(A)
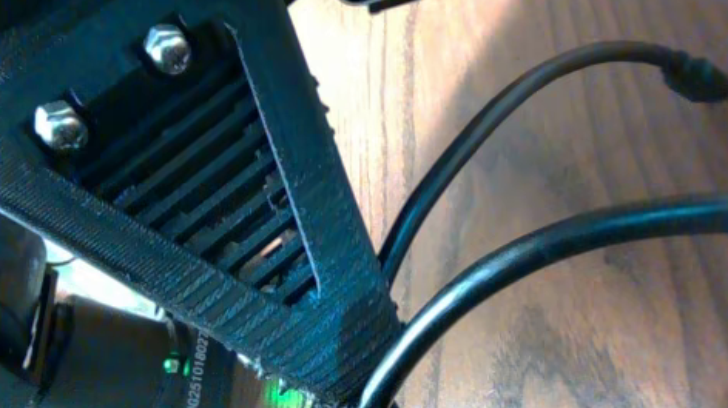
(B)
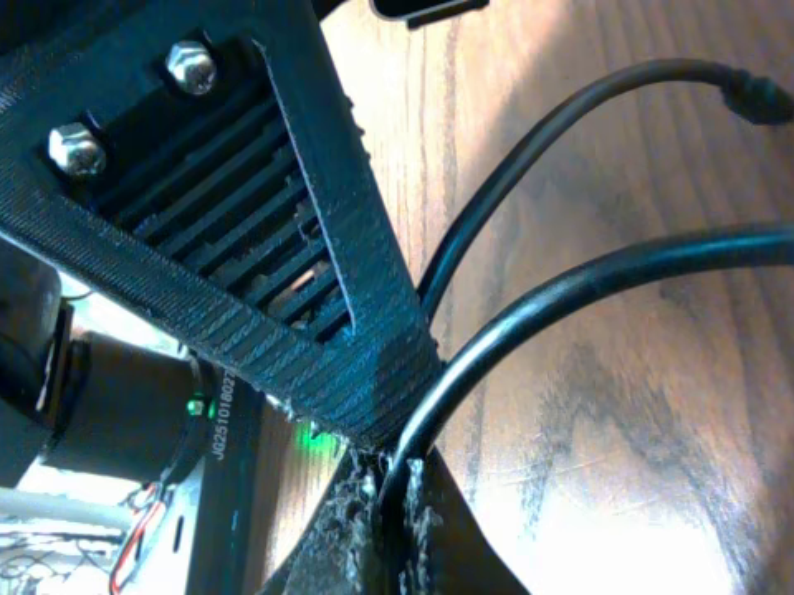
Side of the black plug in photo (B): right.
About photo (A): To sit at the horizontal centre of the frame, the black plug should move left.
